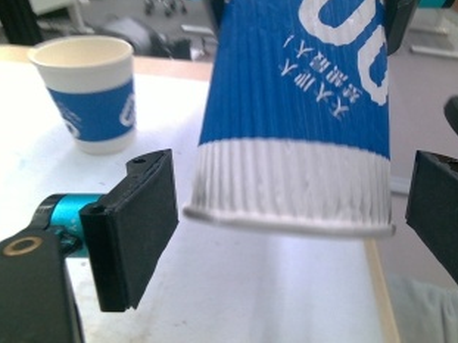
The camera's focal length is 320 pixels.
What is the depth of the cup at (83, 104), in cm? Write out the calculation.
Actual size ≈ 10.7 cm
Edge pixels: (79, 37), (86, 152)
Apparent size = √((86 - 79)² + (152 - 37)²) = 115 px
Distance = focal length · actual size / apparent size = 320 · 10.7 / 115 = 29.8 cm
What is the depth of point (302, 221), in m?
0.094
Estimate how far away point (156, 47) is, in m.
1.905
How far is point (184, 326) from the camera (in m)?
0.188
